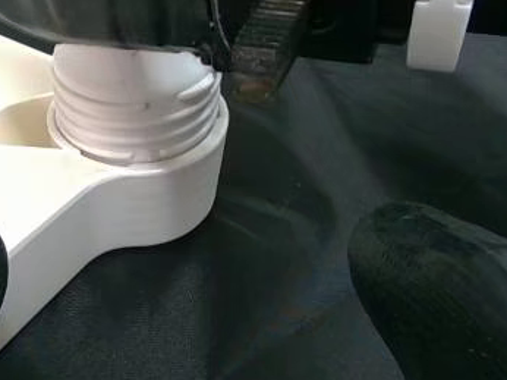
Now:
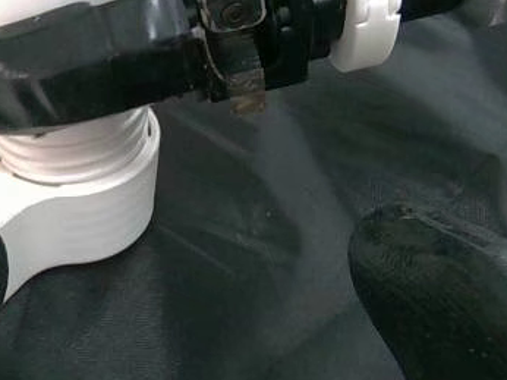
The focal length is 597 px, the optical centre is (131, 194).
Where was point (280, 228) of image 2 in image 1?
[324, 204]
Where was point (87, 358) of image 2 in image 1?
[145, 334]
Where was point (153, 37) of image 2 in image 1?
moved
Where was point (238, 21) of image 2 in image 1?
moved
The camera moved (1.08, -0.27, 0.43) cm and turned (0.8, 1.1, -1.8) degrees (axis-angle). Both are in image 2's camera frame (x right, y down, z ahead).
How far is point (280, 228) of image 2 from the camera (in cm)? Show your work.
Same point in image 1: (324, 204)
Lens distortion: small
With the camera's turn undone = (324, 204) rotated by (-0.8, -1.1, 1.8) degrees = (311, 218)
Shift in x = 311 − 280 = 31 px
Pixels from centre = 311 − 131 = 180 px
Depth = (focal length × move right − pixels from centre × move ahead) ÷ shift = (597 × 1.08 − 180 × 0.43) ÷ 31 = (644.76 − 77.4) ÷ 31 = 567.36 ÷ 31 = 18.3 cm
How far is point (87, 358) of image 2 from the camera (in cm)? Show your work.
Same point in image 1: (145, 334)
Lens distortion: small
With the camera's turn undone = (145, 334) rotated by (-0.8, -1.1, 1.8) degrees = (129, 343)
Shift in x = 129 − 87 = 42 px
Pixels from centre = 129 − 131 = -2 px
Depth = (focal length × move right − pixels from centre × move ahead) ÷ shift = (597 × 1.08 − (-2) × 0.43) ÷ 42 = (644.76 − (-0.86)) ÷ 42 = 645.62 ÷ 42 = 15.4 cm
